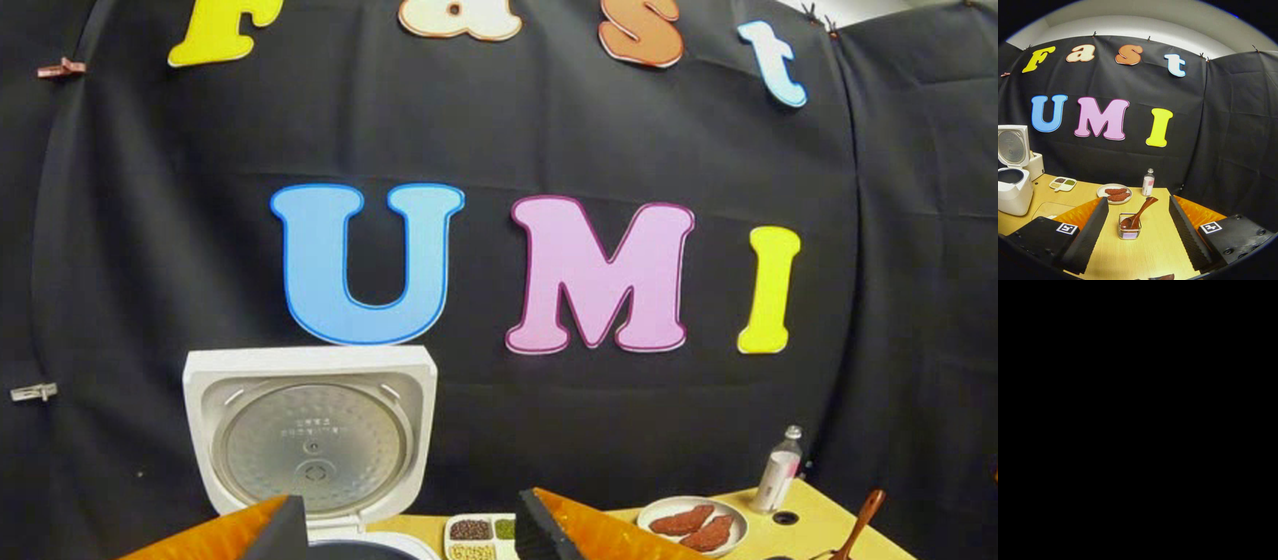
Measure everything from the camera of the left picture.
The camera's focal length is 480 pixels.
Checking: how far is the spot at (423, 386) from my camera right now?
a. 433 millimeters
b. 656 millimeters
a
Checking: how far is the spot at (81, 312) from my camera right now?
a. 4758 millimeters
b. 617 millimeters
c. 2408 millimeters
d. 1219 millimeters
b
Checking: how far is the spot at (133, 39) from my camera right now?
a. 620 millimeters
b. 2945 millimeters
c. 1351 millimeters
a
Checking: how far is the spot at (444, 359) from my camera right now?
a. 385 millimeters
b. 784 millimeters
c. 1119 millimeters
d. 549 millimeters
b
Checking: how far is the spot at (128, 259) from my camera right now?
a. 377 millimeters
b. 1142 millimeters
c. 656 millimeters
c
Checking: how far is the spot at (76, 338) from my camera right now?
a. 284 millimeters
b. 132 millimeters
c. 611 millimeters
c
